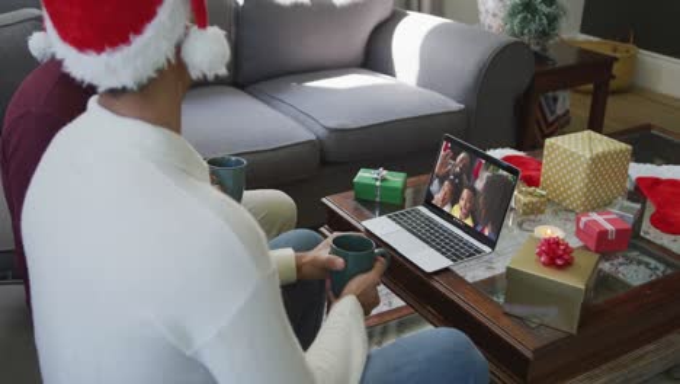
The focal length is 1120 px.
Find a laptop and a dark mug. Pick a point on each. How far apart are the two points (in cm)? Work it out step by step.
Laptop: at (452, 210), depth ≈ 279.1 cm
Dark mug: at (352, 258), depth ≈ 225.9 cm
Offset in the image plane ≈ 27.2 cm
Depth offset = 279.1 − 225.9 = 53.2 cm
Distance = √(offset in the image plane² + depth offset²) = √(27.2² + 53.2²) = 59.8 cm
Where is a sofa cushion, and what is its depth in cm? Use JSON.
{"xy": [363, 112], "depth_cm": 368.5}
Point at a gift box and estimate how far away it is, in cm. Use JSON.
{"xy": [548, 287], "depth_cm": 238.4}
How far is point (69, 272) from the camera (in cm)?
183.5
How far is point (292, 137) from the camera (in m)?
3.514
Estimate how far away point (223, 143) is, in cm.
340.8
